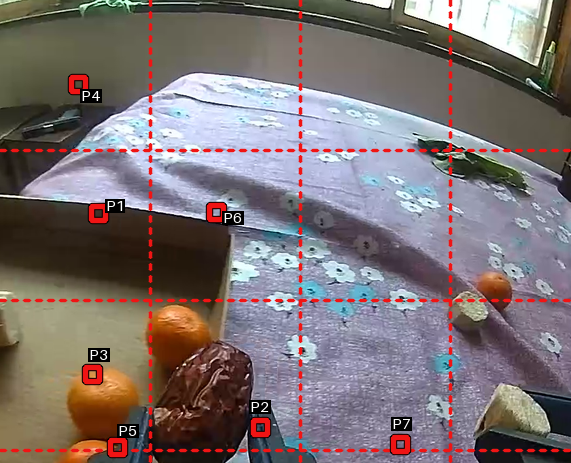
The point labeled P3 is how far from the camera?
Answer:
0.164 metres
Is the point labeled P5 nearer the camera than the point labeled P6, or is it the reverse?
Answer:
The point labeled P5
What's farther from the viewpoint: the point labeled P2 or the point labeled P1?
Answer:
The point labeled P1
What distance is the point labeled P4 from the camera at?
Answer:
1.325 metres
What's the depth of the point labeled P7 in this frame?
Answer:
0.201 metres
